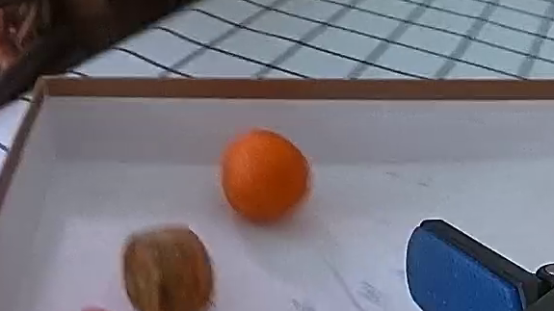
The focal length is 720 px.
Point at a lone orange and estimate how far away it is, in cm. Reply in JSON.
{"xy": [264, 172], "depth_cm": 28.6}
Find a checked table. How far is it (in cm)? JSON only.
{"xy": [462, 3], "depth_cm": 53.5}
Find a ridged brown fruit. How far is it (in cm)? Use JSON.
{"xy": [168, 272], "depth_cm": 24.4}
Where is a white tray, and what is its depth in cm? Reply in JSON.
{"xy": [366, 99], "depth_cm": 32.6}
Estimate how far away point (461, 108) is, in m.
0.325
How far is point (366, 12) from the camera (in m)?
0.522
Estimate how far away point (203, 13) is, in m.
0.516
